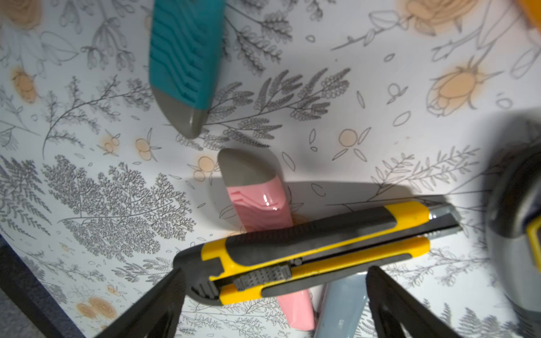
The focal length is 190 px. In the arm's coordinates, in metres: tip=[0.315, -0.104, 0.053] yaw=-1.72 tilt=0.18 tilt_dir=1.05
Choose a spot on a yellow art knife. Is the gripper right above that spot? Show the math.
Yellow art knife: at (316, 249)
Spot straight below the gripper: (275, 265)
Gap right in the picture ≈ 0.021 m
Gap up in the picture ≈ 0.010 m
Picture right, in the arm's axes = (cos(yaw), sin(yaw)) = (cos(-1.72), sin(-1.72)) = (-0.149, -0.989)
Picture up, in the arm's axes = (-sin(yaw), cos(yaw)) = (0.989, -0.149)
Move = gap right * picture right + gap up * picture up = 0.021 * (-0.149, -0.989) + 0.010 * (0.989, -0.149) = (0.007, -0.022) m
Target = tip + move = (0.315, -0.104) + (0.007, -0.022) = (0.322, -0.126) m
Distance to move = sqrt(0.007^2 + (-0.022)^2) = 0.023 m
Lined up (within 0.02 m)? 0.023 >= 0.02, so no
